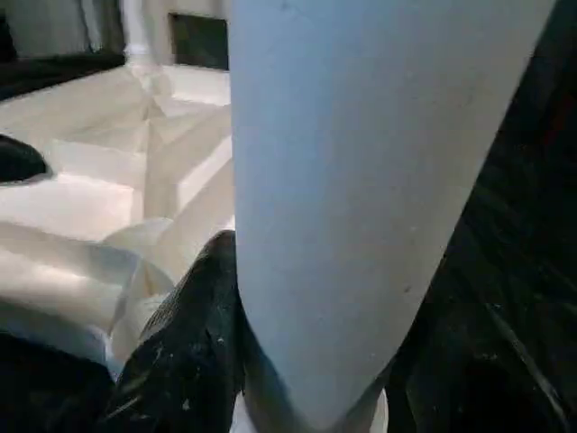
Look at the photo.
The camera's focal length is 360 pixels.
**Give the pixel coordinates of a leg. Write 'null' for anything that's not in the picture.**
(361, 198)

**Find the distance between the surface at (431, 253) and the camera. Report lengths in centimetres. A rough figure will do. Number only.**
6

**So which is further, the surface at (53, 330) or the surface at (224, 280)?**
surface at (53, 330)

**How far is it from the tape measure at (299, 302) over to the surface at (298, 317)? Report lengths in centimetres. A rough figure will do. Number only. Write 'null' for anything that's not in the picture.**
null

